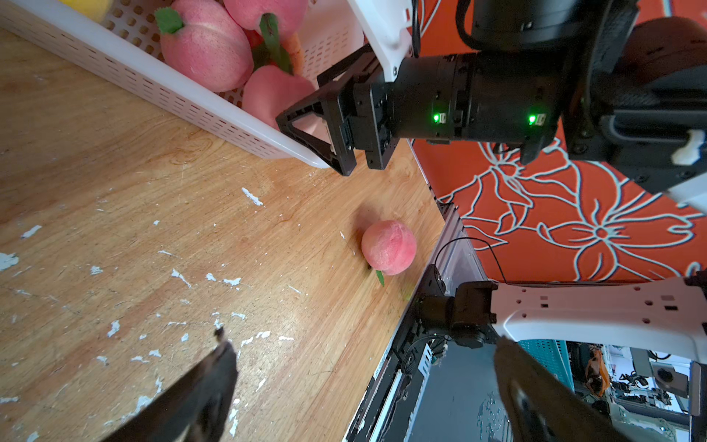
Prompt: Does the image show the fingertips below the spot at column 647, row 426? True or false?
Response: False.

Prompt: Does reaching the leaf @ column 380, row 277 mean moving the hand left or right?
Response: right

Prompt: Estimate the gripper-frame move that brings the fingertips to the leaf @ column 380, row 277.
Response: Right by 1.4 inches; down by 6.6 inches; forward by 9.5 inches.

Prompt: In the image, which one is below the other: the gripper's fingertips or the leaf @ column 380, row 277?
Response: The gripper's fingertips.

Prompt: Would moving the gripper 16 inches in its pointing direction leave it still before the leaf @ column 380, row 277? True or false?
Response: False.

